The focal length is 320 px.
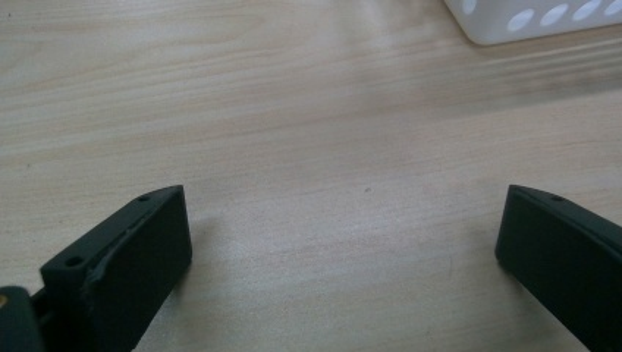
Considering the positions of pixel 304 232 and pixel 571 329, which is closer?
pixel 571 329

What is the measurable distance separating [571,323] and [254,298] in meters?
0.079

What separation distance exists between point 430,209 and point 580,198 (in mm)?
53

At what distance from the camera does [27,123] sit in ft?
0.403

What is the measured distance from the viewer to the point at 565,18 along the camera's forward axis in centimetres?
12.6

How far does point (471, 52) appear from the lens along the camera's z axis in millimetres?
140

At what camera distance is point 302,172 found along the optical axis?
11.4 centimetres

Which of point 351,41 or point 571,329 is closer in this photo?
point 571,329

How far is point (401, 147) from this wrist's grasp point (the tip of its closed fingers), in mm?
31

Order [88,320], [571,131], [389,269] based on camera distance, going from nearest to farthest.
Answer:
[88,320]
[389,269]
[571,131]

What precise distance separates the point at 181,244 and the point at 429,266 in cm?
7.4

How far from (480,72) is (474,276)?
8.6cm

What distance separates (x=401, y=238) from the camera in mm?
104

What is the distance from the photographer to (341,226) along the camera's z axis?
0.348ft

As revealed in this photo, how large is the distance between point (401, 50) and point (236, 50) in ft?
0.238

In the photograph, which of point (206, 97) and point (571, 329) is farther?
point (206, 97)

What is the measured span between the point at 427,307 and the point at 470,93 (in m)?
0.087

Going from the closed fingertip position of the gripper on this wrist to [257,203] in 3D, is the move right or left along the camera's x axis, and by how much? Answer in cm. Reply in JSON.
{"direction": "left", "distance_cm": 2.8}

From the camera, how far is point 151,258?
2.67 inches

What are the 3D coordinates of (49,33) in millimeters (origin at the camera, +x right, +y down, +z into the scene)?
(-119, -65, 144)

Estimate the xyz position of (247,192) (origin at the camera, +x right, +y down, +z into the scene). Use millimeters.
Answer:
(-22, 6, 111)

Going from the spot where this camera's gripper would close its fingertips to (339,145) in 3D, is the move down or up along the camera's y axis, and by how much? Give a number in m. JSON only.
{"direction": "up", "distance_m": 0.019}

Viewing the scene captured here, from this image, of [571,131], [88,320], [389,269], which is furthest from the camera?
[571,131]

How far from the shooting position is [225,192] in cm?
11.1

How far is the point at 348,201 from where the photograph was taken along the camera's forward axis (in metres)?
0.110

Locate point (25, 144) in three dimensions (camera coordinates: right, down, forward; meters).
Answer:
(-0.107, -0.012, 0.119)

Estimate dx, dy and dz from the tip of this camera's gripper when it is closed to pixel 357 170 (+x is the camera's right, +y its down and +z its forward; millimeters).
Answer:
(7, -9, 1)
